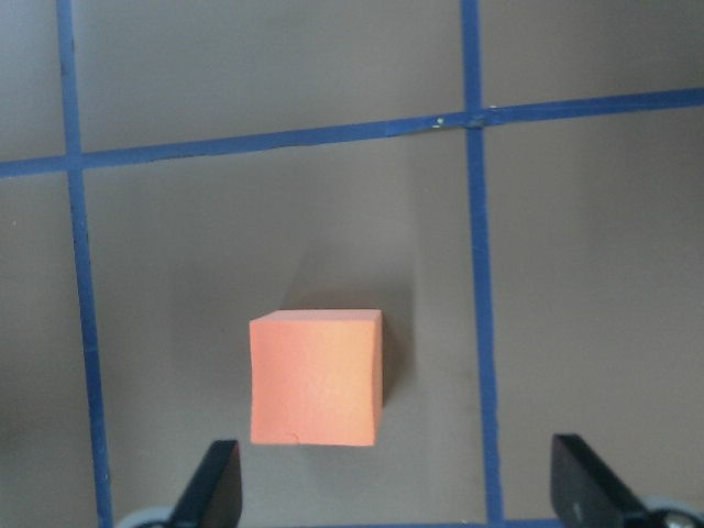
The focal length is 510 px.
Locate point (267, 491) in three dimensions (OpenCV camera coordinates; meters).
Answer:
(-0.052, 0.137, 0.309)

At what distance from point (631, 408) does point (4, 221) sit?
15.50 inches

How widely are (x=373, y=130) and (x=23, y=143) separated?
219 mm

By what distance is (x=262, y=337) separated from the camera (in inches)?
9.70

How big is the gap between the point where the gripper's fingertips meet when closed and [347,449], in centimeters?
15.3

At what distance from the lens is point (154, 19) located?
0.309 m

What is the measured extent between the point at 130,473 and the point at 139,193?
0.174m

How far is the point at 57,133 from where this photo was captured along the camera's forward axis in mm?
316

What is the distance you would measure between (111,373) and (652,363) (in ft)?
1.048

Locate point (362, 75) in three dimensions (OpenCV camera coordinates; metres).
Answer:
(0.005, -0.111, 0.297)

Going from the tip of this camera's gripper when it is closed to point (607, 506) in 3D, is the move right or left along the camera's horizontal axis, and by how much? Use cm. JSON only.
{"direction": "right", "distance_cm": 4.4}

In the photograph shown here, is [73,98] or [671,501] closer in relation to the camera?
[671,501]

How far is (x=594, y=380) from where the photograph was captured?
0.288 m

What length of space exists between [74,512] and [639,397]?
0.349 metres

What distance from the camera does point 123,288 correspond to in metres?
0.315

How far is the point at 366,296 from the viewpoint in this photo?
0.300 metres

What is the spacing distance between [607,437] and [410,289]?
13.9 centimetres

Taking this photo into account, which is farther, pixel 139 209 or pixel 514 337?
pixel 139 209

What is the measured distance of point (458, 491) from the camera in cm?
29.8

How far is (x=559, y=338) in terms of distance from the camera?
29.0 centimetres

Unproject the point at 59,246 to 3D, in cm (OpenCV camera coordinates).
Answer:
(-18.3, -1.2, 31.8)

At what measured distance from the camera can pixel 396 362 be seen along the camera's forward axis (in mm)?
299

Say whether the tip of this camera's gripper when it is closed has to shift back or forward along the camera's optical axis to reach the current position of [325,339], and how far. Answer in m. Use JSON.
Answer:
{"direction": "forward", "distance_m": 0.082}

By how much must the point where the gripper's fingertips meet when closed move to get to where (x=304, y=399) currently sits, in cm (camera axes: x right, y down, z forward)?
(-3.6, 0.6, 8.4)

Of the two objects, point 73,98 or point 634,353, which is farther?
point 73,98
